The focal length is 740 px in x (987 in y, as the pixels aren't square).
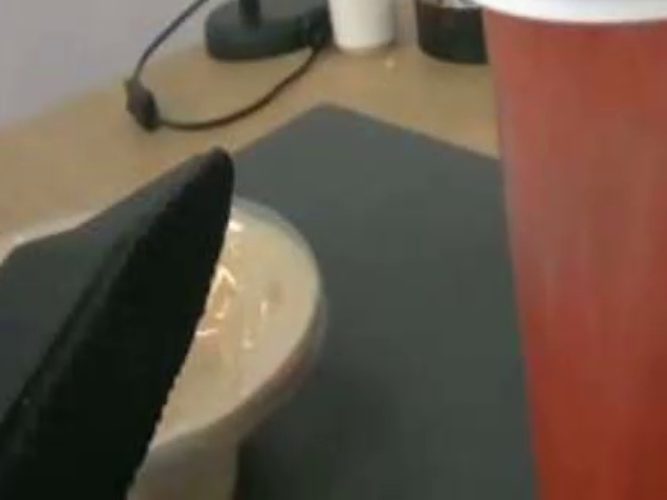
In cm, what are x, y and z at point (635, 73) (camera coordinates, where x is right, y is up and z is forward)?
(6.9, 3.0, 15.8)

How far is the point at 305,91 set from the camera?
694 mm

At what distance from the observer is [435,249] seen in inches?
17.68

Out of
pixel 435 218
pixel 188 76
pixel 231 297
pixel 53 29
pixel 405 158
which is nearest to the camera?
pixel 231 297

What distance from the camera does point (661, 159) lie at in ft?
0.549

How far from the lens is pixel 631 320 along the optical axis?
0.190 m

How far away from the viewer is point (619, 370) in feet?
0.654

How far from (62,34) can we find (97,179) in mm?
635

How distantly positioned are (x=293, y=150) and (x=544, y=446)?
386mm

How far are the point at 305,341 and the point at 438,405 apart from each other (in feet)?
0.297

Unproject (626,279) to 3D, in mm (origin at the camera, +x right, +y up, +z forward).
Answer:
(77, -6, 185)

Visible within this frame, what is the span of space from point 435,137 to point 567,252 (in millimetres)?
384

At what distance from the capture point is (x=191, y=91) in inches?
29.51

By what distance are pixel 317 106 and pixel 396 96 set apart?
7.0cm

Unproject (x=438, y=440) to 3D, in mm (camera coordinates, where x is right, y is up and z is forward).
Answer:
(48, -64, 333)

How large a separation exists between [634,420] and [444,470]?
0.413ft

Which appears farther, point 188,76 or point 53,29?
point 53,29

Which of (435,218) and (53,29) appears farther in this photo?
(53,29)

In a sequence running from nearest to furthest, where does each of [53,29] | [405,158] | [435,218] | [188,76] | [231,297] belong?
[231,297] → [435,218] → [405,158] → [188,76] → [53,29]

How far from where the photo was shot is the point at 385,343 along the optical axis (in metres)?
0.393

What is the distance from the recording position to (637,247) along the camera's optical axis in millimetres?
180

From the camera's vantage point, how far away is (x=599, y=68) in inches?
6.30
